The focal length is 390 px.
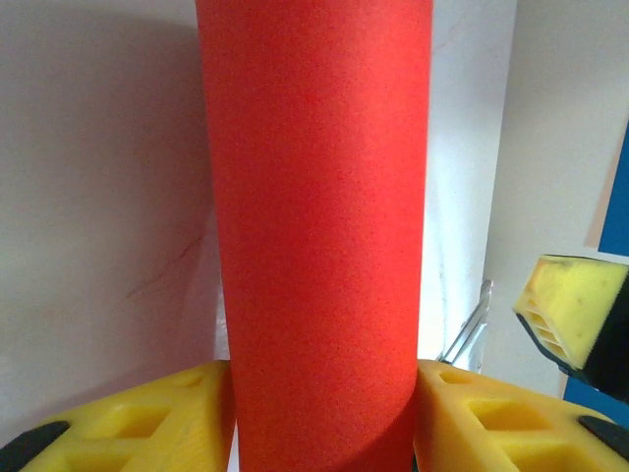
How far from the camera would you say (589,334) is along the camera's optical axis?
0.19m

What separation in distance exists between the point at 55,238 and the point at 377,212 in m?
0.09

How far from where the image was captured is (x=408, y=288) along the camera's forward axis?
0.07m

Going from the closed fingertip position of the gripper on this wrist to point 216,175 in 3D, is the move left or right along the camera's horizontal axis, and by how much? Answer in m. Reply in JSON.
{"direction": "left", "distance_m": 0.019}

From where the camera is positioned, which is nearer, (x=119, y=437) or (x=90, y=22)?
(x=119, y=437)

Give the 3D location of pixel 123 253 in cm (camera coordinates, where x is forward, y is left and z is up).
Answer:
(11.7, 5.8, -0.5)

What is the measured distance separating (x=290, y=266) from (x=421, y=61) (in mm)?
40

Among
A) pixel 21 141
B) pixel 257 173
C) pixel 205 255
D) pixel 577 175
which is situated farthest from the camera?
pixel 577 175

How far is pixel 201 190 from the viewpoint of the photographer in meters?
0.14

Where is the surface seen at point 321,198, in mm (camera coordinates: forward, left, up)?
(61, -1, 6)

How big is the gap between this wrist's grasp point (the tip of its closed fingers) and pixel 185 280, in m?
0.07

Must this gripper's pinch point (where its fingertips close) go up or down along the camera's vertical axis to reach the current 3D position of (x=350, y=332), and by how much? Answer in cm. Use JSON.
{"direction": "up", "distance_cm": 1.8}

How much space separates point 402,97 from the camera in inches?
2.39

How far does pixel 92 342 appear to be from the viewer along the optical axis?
115mm

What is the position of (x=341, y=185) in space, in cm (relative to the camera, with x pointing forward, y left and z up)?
(6.0, -0.4, 0.8)

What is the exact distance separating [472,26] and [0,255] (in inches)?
14.46

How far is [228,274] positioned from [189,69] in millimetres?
85

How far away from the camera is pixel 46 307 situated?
103 mm

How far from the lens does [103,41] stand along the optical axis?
0.335 feet

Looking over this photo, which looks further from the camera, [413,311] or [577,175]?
[577,175]

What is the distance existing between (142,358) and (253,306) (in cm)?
8.4

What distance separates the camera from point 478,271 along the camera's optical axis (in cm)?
51.7

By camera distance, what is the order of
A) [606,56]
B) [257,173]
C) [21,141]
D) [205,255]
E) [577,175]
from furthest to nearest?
[577,175] > [606,56] > [205,255] > [21,141] > [257,173]

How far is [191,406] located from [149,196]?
0.07 m

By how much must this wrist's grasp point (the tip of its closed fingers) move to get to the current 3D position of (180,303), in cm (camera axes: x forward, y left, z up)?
(4.4, 5.0, 1.1)

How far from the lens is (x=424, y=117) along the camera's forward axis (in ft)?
0.22
